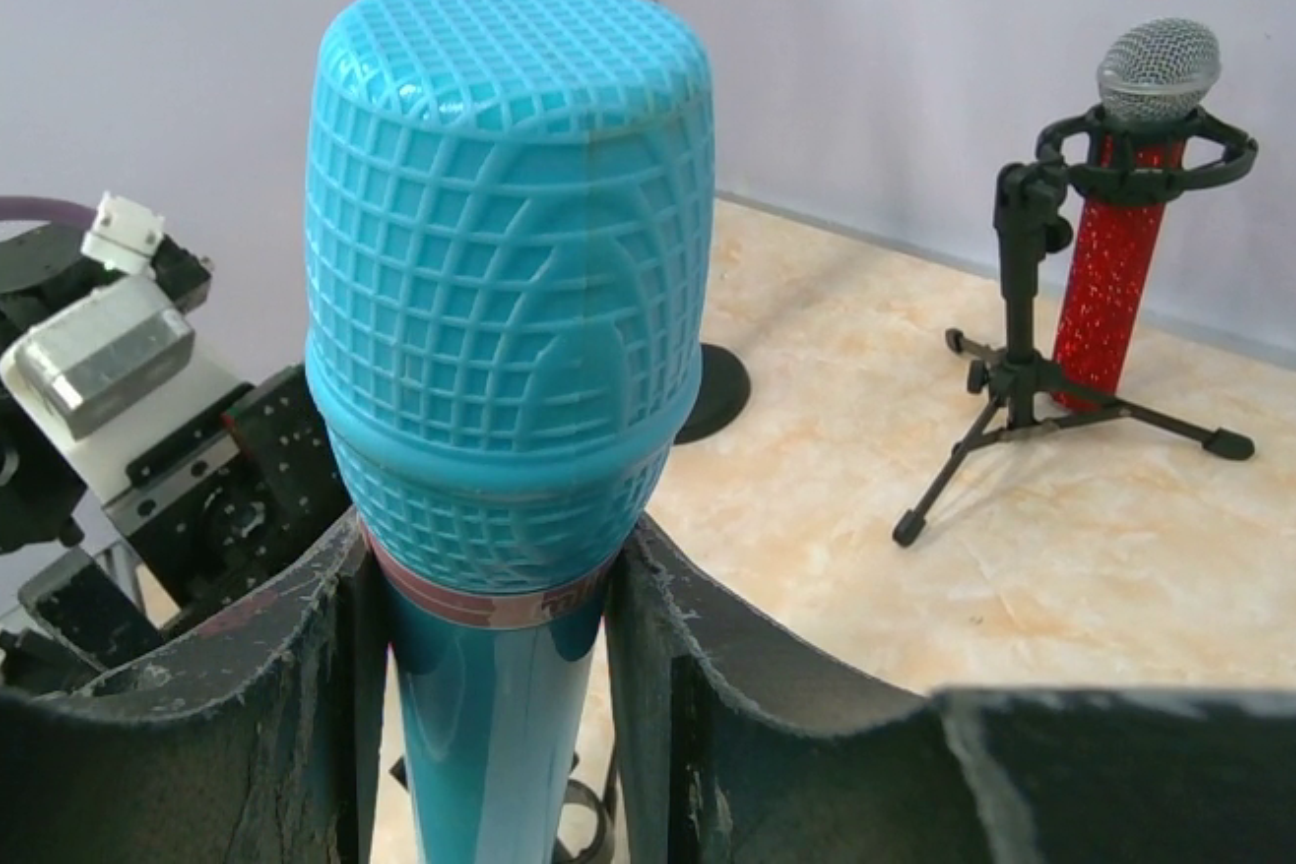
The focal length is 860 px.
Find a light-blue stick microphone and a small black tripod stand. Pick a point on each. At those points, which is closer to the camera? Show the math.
Light-blue stick microphone: pixel (511, 164), depth ≈ 6.8 cm
Small black tripod stand: pixel (1015, 372), depth ≈ 50.2 cm
Comparison: 6.8 < 50.2
Answer: light-blue stick microphone
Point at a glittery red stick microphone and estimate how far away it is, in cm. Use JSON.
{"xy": [1161, 67], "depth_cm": 41.5}
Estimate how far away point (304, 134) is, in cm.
77.1
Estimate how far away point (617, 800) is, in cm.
45.4
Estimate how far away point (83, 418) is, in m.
0.240
